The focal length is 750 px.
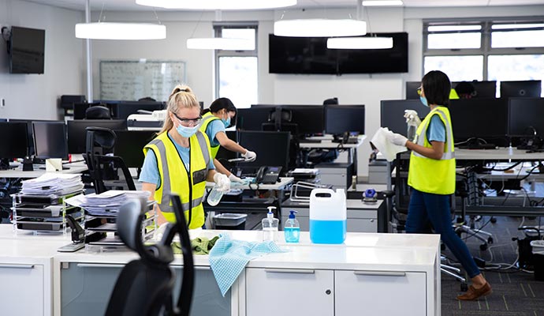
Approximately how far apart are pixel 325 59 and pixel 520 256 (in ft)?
23.5

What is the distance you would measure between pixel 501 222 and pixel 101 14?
7239 millimetres

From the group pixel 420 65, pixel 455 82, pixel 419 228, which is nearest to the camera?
pixel 419 228

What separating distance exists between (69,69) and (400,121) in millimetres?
7595

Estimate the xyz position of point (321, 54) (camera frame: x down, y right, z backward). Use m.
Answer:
(-1.72, 0.82, -12.57)

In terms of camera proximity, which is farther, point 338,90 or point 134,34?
point 338,90

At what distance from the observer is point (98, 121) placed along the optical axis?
700 cm

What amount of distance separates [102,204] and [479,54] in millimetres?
10540

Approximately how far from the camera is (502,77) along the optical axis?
12.6m

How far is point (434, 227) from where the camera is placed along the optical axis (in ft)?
15.8

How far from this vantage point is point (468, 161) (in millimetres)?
7000

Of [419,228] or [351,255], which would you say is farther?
[419,228]

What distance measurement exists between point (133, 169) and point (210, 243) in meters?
3.76

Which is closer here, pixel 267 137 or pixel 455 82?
pixel 267 137

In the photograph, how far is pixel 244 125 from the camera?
372 inches

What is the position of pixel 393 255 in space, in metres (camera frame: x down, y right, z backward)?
(0.39, 0.48, -2.98)

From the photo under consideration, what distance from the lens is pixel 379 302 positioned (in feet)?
9.23

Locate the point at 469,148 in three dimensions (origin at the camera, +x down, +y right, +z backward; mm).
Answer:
(-81, 1772, -6750)

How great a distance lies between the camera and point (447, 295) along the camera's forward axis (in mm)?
5152

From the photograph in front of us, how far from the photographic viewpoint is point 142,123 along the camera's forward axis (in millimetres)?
6957

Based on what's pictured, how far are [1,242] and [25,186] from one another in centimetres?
29

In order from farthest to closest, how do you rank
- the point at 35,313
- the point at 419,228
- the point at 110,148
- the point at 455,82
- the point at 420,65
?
the point at 420,65 > the point at 455,82 > the point at 110,148 > the point at 419,228 > the point at 35,313

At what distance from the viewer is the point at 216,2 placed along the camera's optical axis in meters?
3.64
